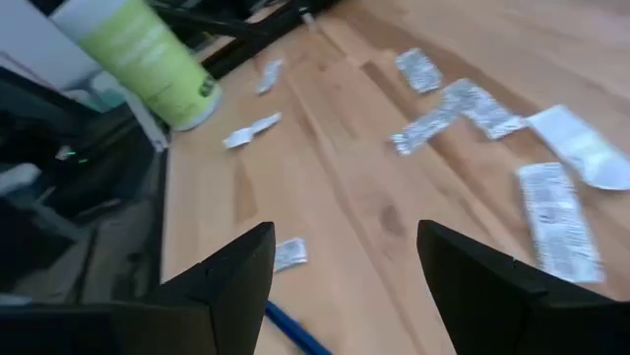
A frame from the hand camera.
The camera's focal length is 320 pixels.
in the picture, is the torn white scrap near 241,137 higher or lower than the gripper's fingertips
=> higher
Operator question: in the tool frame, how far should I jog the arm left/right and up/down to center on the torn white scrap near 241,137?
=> left: 11.8 cm; down: 4.6 cm
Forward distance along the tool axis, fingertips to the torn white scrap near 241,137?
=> 32.6 cm
